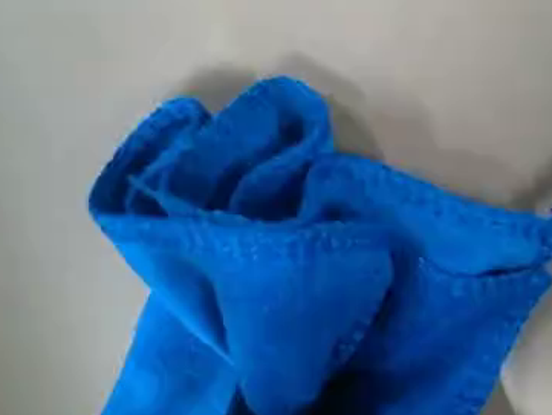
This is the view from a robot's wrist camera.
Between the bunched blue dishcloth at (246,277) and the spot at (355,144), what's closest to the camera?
the bunched blue dishcloth at (246,277)
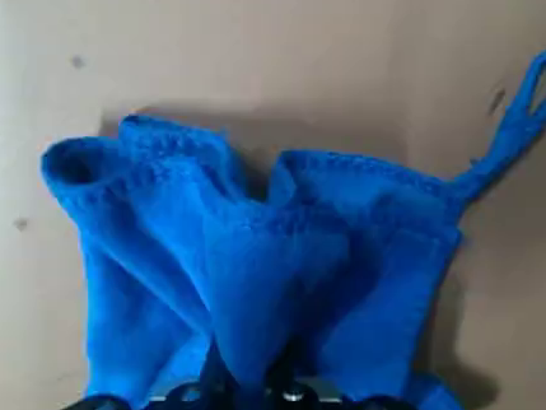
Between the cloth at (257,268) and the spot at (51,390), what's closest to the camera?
the cloth at (257,268)
